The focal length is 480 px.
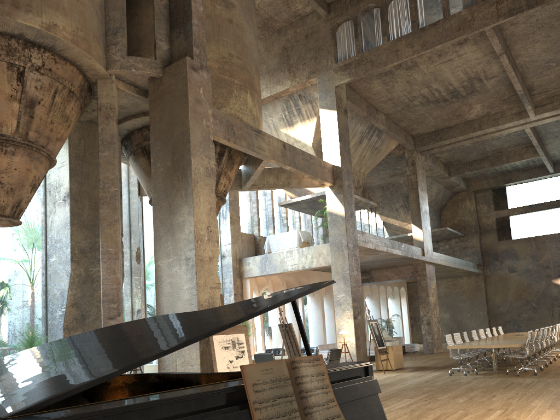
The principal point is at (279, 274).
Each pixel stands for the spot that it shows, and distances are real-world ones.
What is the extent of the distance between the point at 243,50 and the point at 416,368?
10121 millimetres

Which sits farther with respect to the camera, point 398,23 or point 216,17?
point 398,23

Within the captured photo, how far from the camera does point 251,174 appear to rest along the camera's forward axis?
13.3 meters

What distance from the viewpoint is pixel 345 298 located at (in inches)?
562

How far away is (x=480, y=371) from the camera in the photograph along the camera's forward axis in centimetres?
1272

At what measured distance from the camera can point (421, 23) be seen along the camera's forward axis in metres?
13.7

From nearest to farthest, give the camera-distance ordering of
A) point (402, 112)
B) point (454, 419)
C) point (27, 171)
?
point (454, 419), point (27, 171), point (402, 112)

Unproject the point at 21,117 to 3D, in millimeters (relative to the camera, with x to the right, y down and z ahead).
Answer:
(-4357, -2653, 8087)

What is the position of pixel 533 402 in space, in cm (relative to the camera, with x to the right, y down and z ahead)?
(409, 206, 775)

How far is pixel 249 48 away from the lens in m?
12.1

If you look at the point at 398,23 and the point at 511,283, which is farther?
the point at 511,283

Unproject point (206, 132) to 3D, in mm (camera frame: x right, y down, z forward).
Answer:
(-1369, -2650, 8946)

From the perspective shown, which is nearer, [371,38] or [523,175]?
[371,38]

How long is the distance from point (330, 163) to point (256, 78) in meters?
3.68

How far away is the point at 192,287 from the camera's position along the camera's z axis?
8345 mm

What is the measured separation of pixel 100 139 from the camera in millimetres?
8945

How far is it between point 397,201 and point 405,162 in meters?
4.40

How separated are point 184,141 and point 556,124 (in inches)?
728

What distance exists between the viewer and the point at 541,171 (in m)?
26.2

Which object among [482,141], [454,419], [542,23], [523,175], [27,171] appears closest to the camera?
[454,419]

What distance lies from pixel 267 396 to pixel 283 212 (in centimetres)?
1892

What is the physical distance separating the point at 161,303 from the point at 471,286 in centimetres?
2334

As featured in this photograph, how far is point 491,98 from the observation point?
17655mm
